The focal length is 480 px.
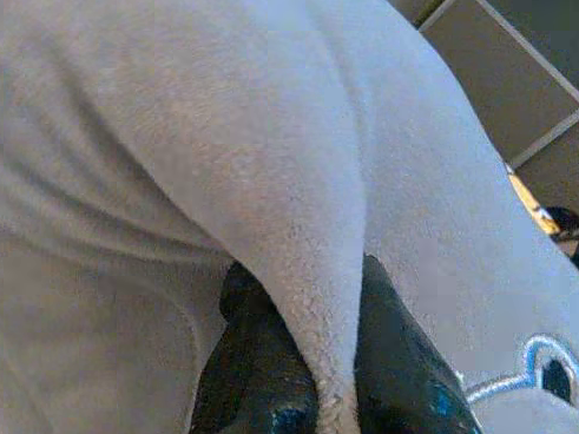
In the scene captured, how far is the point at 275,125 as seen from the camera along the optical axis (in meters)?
0.069

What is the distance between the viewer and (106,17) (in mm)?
77

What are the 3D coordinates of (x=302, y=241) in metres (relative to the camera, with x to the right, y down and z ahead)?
(0.002, 0.003, 0.066)

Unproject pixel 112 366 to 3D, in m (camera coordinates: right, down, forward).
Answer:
(-0.042, 0.035, 0.112)

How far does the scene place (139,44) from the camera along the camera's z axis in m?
0.075

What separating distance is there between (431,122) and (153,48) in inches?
3.00

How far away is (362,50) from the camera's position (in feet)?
0.393

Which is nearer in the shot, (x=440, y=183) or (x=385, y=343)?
(x=385, y=343)

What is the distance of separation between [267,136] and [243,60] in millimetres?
13

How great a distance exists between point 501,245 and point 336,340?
7.7cm

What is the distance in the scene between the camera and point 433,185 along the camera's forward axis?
120mm

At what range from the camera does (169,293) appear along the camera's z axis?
0.104 meters

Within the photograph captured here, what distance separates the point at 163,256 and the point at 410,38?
0.293ft

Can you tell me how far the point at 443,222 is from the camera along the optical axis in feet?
0.388

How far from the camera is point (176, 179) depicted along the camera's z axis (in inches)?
2.83

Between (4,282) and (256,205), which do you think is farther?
(4,282)

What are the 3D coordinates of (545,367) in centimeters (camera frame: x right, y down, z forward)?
(6.1, 3.6, 11.5)

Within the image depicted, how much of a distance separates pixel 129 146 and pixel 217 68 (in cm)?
1.9

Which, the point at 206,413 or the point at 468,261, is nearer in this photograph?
the point at 206,413

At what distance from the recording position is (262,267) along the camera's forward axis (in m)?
0.066
